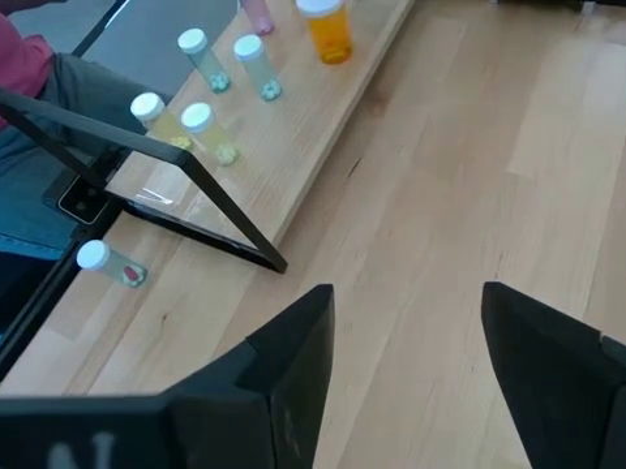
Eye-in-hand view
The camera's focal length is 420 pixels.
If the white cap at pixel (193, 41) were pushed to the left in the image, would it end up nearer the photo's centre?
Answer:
no
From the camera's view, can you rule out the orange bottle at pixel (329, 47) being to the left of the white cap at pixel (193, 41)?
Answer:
yes
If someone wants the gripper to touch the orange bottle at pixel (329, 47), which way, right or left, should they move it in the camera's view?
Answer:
left
